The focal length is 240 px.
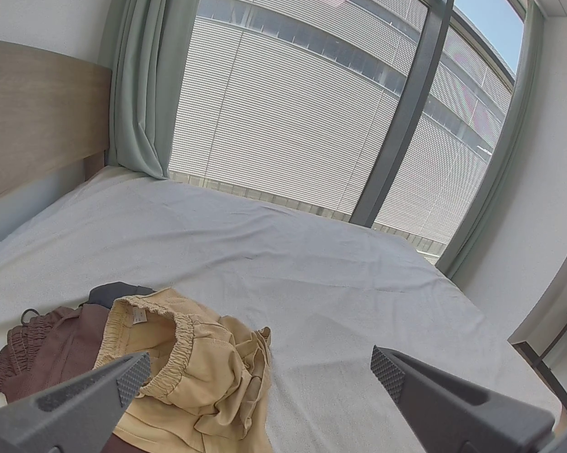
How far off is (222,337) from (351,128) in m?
1.42

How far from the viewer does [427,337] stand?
653 millimetres

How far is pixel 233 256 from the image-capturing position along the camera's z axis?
0.69m

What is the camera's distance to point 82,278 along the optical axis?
0.38 m

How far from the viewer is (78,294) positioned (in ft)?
1.12

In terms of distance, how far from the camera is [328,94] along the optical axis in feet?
4.10

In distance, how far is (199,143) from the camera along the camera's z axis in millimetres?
1155

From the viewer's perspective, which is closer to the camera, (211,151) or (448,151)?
(211,151)

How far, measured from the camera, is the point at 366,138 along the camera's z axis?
1445 mm

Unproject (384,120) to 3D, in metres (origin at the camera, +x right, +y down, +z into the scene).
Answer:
(0.666, -0.692, 1.426)

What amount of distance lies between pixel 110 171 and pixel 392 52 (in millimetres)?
1740

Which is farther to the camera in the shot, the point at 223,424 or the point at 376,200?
the point at 376,200

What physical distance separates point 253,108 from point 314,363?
46.33 inches

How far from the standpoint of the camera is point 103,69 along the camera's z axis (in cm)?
71.7

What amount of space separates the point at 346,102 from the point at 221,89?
719 millimetres

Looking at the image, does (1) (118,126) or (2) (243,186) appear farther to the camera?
(2) (243,186)

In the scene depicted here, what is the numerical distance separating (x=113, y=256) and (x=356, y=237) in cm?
115.9

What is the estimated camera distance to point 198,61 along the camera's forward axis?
973 mm

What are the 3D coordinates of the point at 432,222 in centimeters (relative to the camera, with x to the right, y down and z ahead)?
(120.5, -3.8, 175.6)

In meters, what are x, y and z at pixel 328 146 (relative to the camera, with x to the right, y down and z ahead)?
(0.276, -0.484, 1.393)

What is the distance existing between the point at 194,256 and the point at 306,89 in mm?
1091

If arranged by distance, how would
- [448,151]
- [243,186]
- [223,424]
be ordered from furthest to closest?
[448,151] > [243,186] > [223,424]

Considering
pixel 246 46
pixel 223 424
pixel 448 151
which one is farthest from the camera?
pixel 448 151
